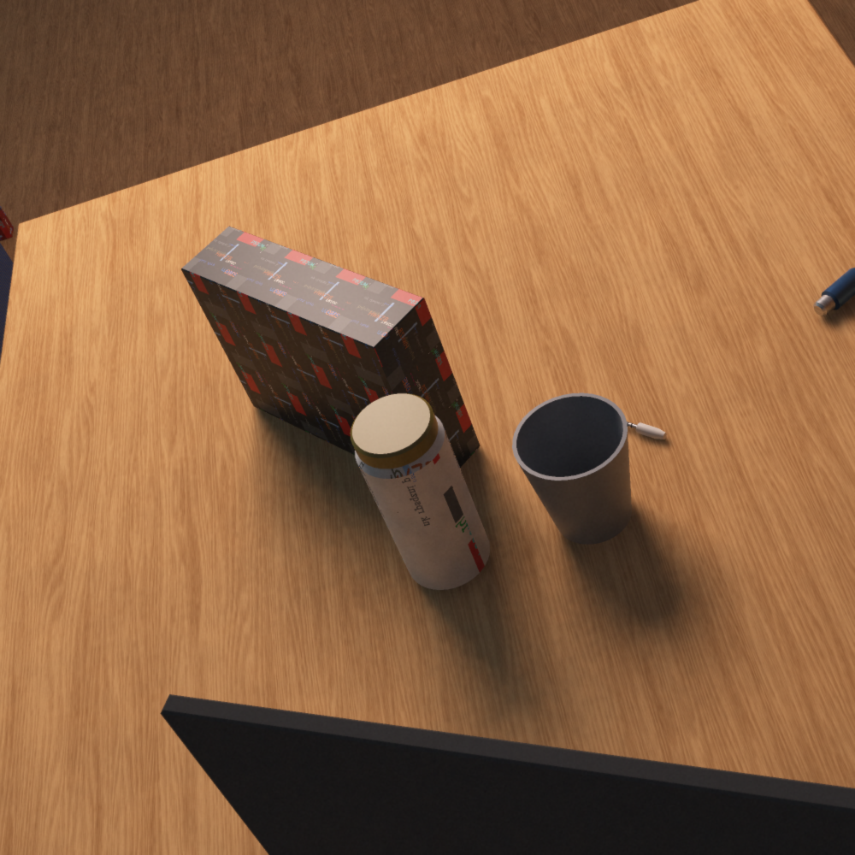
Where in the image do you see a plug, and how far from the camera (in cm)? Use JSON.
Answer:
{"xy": [648, 430], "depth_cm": 106.6}

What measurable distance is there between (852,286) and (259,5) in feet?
9.627

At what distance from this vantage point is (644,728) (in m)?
0.903

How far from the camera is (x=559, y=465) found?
1034 mm

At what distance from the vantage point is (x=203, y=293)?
111.9 centimetres

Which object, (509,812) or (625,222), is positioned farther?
(625,222)

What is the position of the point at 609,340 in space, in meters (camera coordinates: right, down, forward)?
(0.150, -0.072, 1.157)

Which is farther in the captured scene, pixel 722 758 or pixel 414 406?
pixel 414 406

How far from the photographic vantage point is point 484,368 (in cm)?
117.6

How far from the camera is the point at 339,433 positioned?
1.135m

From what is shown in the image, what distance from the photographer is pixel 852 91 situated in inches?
50.85

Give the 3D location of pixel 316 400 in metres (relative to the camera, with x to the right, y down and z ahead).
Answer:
(-0.088, -0.021, 1.119)

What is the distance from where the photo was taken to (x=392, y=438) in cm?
93.0

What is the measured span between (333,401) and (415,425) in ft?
0.591

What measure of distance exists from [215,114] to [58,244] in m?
2.008

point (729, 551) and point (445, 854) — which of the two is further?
point (729, 551)

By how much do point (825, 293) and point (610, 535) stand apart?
27.3cm

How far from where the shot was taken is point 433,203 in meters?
1.355
